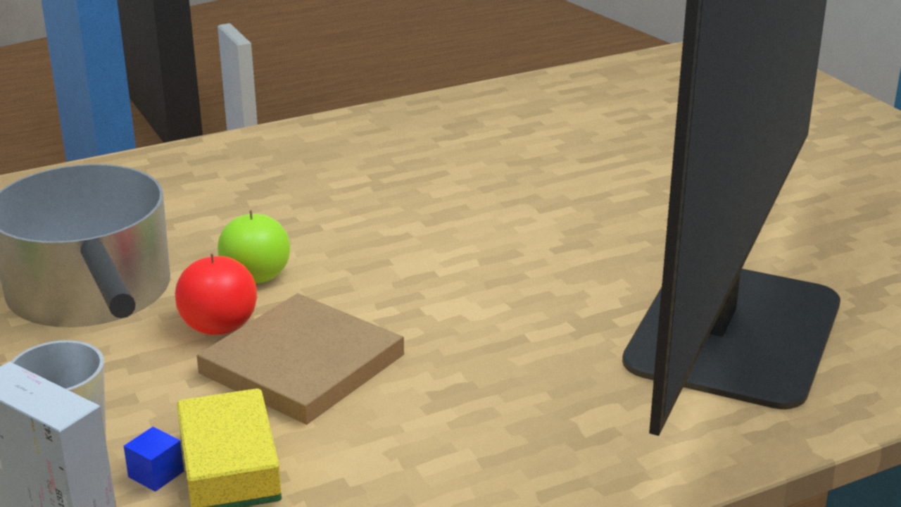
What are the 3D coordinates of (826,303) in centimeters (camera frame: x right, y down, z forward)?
(36.9, 4.9, 132.7)

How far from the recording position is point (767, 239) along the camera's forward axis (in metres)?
1.463

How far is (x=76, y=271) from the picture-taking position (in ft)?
4.202

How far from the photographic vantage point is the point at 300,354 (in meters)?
1.231

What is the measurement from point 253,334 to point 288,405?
0.109 meters

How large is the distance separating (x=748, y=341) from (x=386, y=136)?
1.981 feet

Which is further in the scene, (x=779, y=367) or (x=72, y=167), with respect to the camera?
(x=72, y=167)

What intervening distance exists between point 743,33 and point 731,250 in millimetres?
220

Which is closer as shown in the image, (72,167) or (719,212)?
(719,212)

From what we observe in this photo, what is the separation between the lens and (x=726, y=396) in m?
1.205

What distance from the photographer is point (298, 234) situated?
1.474 meters

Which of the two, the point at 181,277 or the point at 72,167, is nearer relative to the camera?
the point at 181,277

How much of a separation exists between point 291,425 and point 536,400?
0.711 ft

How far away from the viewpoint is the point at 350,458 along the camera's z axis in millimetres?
1133

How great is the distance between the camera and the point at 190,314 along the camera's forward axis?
4.152 feet

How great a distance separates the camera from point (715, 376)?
4.000ft

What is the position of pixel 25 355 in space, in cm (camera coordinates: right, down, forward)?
(-33.6, 8.1, 107.1)

